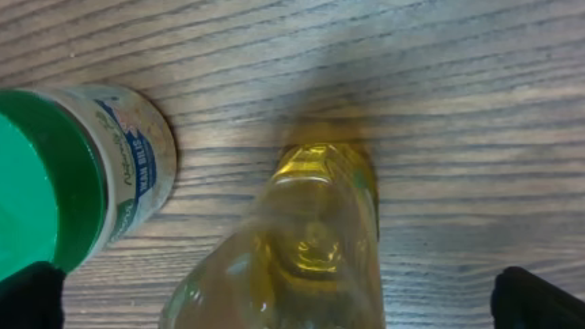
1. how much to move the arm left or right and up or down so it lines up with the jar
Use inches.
Left by 3.0 inches, then up by 0.3 inches
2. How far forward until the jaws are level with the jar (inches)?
1.3 inches
